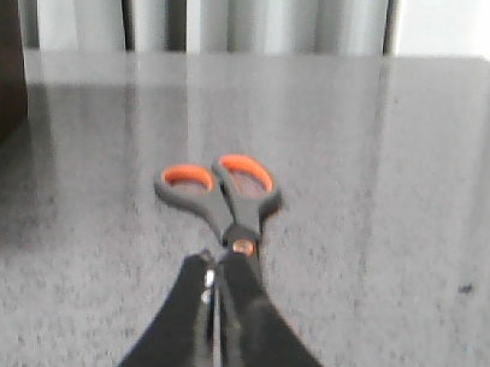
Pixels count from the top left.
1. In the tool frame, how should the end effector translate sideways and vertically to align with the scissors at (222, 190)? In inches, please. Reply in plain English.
In gripper coordinates, pointing the fingers straight at the scissors at (222, 190) calls for a shift of 0.3 in to the right and 3.9 in down.
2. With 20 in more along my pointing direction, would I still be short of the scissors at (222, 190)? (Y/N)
N
